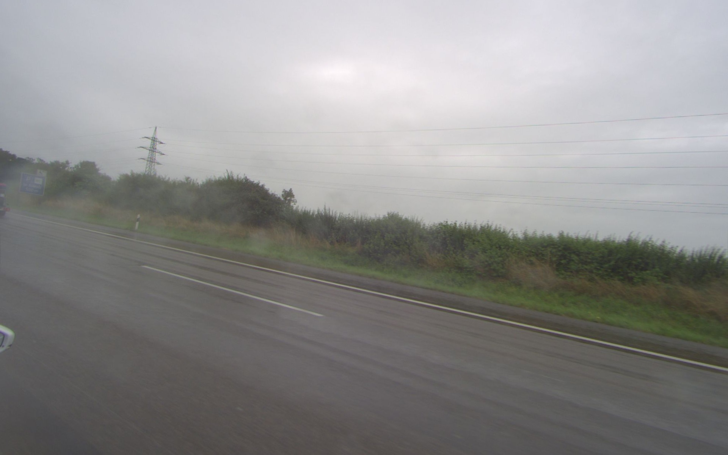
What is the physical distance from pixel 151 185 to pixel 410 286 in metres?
29.8

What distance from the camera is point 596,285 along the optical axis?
1416 centimetres

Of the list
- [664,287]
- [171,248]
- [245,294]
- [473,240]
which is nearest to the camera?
[245,294]

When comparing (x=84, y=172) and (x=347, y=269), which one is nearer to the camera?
(x=347, y=269)

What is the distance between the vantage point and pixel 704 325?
1177 centimetres

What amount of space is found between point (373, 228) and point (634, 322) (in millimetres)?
13112

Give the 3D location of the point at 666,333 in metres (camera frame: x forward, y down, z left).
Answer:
(10.33, 2.53, -8.30)

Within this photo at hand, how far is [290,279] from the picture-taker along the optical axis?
10861 mm

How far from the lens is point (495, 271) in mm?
15967

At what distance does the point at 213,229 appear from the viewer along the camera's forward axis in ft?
84.6

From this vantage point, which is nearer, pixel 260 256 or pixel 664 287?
pixel 664 287

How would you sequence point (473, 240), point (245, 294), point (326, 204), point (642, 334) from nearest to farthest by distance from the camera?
point (245, 294) < point (642, 334) < point (473, 240) < point (326, 204)

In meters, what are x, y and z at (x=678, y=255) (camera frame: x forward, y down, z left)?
(14.28, 0.66, -11.93)

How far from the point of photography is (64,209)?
121 ft

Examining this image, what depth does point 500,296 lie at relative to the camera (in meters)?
13.3

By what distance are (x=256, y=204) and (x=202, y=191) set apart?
7518 mm

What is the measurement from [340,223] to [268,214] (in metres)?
5.29

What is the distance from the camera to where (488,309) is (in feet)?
52.7

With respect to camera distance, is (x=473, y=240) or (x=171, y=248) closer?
(x=171, y=248)

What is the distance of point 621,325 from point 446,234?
348 inches

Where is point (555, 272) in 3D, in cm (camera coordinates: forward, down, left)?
(1540, 139, -781)

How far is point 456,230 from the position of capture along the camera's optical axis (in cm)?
1887

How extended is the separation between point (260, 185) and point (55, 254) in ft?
98.3
